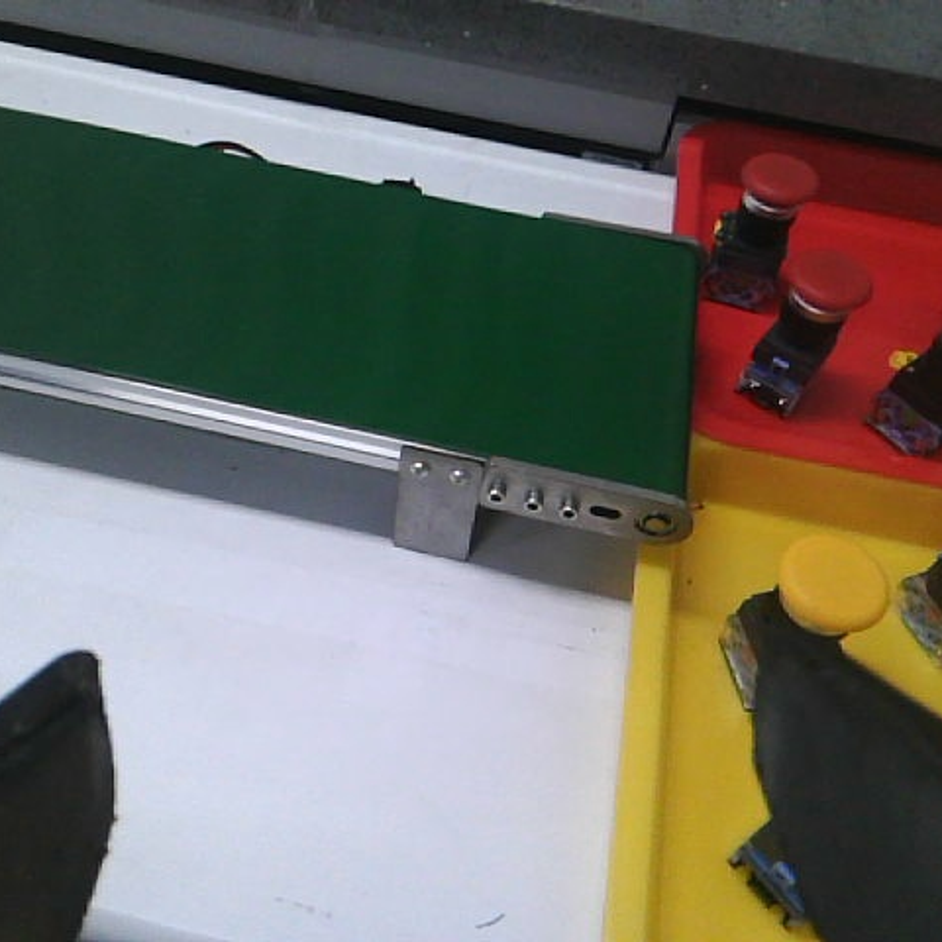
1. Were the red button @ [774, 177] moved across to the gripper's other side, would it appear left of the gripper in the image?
yes
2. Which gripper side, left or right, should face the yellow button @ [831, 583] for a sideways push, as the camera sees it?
right
